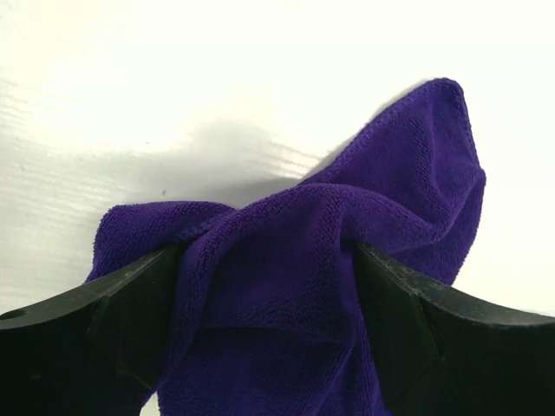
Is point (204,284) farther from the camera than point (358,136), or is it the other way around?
Point (358,136) sits farther back.
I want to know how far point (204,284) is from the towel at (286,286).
My estimate is 1.3 inches.
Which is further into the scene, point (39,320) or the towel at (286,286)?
The towel at (286,286) is more distant.
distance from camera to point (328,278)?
Maybe 5.3 inches.
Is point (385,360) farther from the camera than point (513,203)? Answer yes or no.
no
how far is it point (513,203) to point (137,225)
Looks like 8.0 inches.
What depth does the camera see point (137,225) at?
Close to 5.1 inches.
